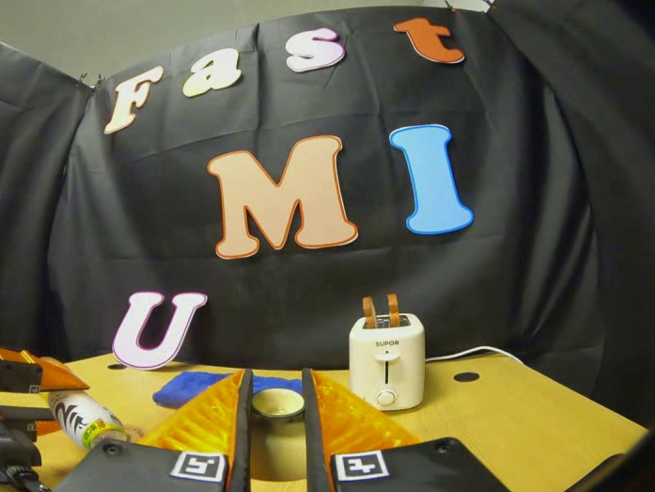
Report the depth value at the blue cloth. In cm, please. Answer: 51.7 centimeters.
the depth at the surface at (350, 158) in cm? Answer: 76.0 centimeters.
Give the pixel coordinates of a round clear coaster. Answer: Can't see any round clear coaster.
